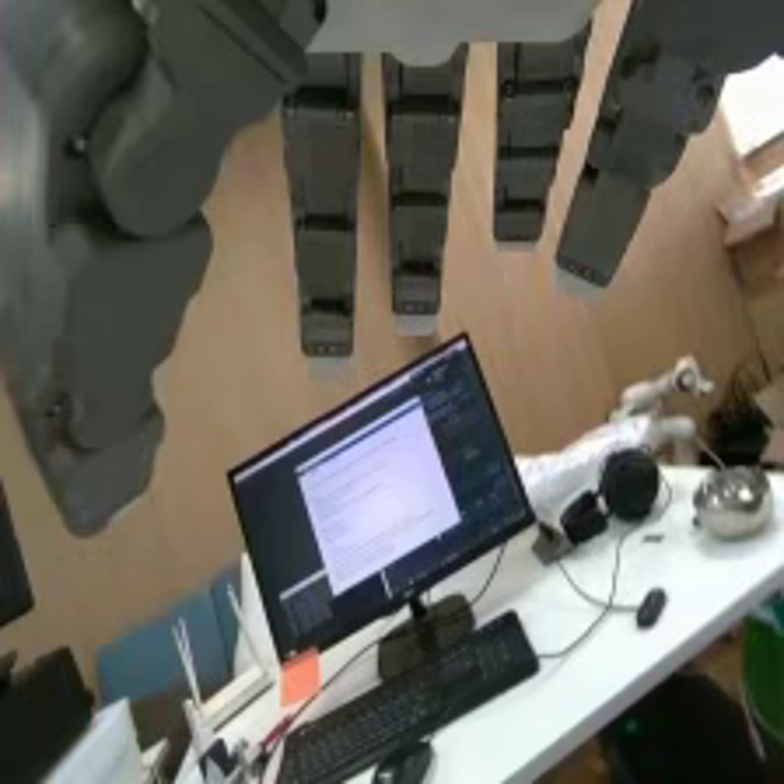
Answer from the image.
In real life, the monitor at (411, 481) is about 21.0 inches long.
